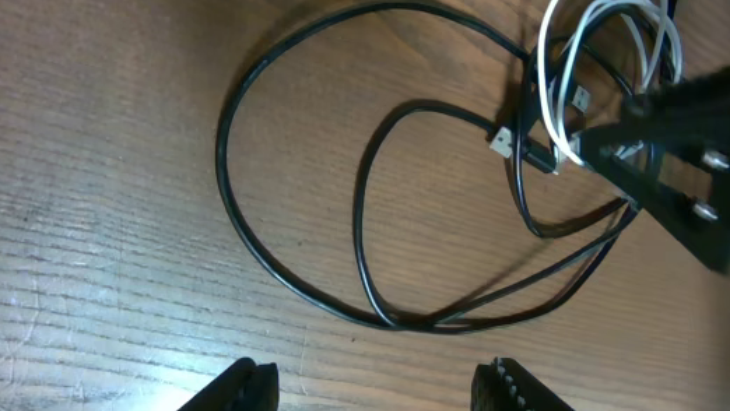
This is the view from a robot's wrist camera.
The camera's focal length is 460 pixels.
<question>How far does pixel [457, 94] lie from the point of view of this shot?</question>
<answer>Pixel [457, 94] appears at a camera distance of 235 mm.</answer>
<question>What's the range from the camera to pixel [238, 394]?</question>
<answer>The estimated depth of pixel [238, 394] from the camera is 80 mm.</answer>
<question>More than 95 mm between the camera and pixel [256, 336]? Return a boolean.</question>
<answer>True</answer>
<question>Calculate the distance from pixel [256, 336] to pixel [553, 60].</question>
<answer>A string stretched from pixel [256, 336] to pixel [553, 60] would measure 211 mm.</answer>
<question>Does pixel [553, 60] sit beyond the 490 mm mark from the camera? Return a boolean.</question>
<answer>False</answer>
<question>How far does the camera sit from pixel [21, 141]?</question>
<answer>From the look of it, pixel [21, 141] is 176 mm from the camera.</answer>
